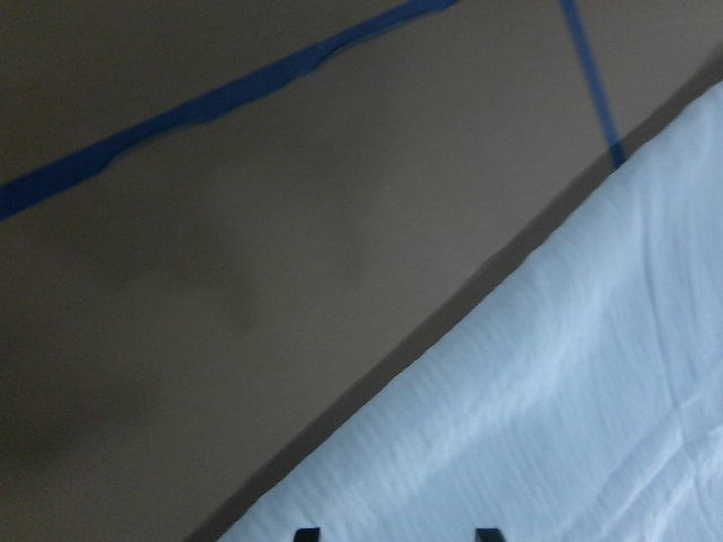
<question>Check if point (478, 335) is closer to camera than point (66, 261). (yes/no)</question>
<answer>No</answer>
<question>Would you say point (177, 509) or point (534, 298) is farther from the camera?</question>
<answer>Point (534, 298)</answer>
<question>Report the depth value at point (331, 248). Report lengths in millimeters.</question>
<answer>~203 millimeters</answer>
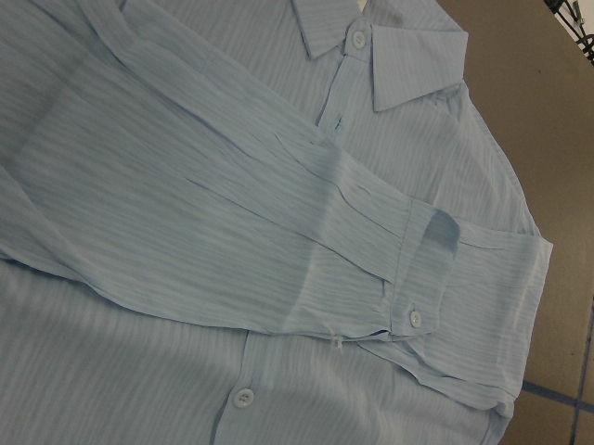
<question>Check if point (489, 300) is closer to camera than point (315, 64). (yes/no)</question>
<answer>No</answer>
<question>Would you say point (317, 377) or point (514, 219) is farther from the camera?</question>
<answer>Point (514, 219)</answer>
<question>Report the depth value at point (396, 156). Report lengths in millimeters.</question>
<answer>~342 millimeters</answer>
